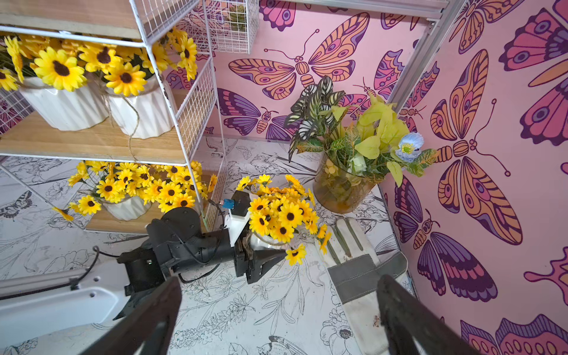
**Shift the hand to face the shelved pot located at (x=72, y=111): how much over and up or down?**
Left by 12.5 inches, up by 1.3 inches.

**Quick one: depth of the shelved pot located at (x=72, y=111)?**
11.9 inches.

